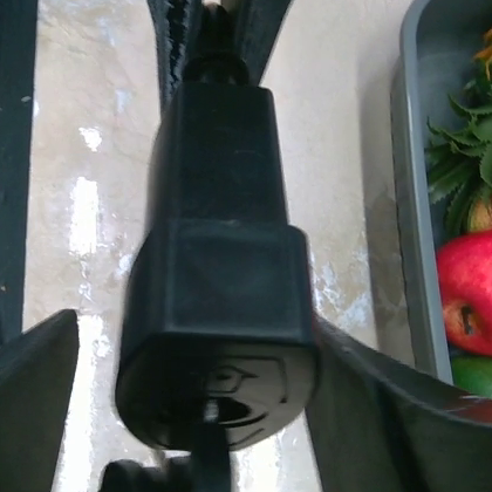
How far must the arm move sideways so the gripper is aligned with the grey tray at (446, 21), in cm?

19.2 centimeters right

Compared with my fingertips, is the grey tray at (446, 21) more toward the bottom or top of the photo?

top

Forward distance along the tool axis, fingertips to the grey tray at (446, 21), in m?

0.274 meters

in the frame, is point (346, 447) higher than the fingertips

no

